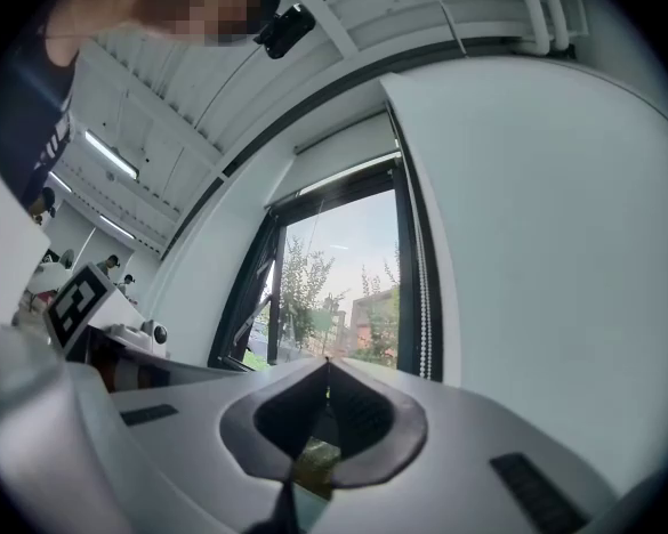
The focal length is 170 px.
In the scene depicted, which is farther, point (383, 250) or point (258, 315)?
point (258, 315)

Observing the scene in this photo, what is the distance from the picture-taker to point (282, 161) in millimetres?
1066

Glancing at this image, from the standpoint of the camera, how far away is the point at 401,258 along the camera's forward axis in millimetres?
386

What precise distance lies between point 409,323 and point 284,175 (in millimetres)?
1142

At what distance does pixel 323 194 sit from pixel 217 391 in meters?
0.80

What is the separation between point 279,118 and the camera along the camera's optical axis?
110.3 cm

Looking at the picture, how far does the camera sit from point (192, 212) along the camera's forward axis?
7.309 ft

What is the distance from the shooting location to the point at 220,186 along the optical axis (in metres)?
1.72

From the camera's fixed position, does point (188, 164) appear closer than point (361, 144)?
No

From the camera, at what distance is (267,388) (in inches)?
2.52

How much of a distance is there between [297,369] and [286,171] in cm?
125.9

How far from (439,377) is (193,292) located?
0.79 m

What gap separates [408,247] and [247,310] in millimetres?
703

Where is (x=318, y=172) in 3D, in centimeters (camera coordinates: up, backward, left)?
(46.7, -79.4, 7.8)

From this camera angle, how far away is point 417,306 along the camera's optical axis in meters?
0.31

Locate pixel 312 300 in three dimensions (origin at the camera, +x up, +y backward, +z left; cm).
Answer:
(-14.1, -70.7, 9.1)

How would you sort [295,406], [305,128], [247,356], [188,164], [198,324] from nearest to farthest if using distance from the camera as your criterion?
[295,406] → [198,324] → [247,356] → [305,128] → [188,164]

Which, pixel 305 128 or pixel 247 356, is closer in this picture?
pixel 247 356

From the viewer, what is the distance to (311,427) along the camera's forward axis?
79mm

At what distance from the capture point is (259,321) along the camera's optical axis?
769mm

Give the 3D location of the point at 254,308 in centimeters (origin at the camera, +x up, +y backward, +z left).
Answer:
(-19.6, -75.8, 37.9)

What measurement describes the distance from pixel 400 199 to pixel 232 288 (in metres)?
0.75

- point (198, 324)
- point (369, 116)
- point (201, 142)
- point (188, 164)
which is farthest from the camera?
point (188, 164)
